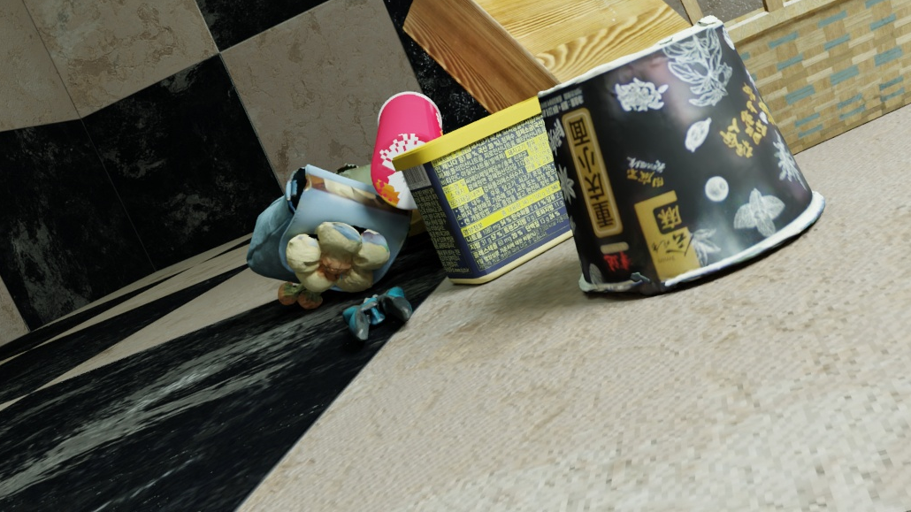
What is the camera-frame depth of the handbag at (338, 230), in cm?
76.8
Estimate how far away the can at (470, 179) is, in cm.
61.1
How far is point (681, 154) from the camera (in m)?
0.379
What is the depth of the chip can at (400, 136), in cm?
78.5
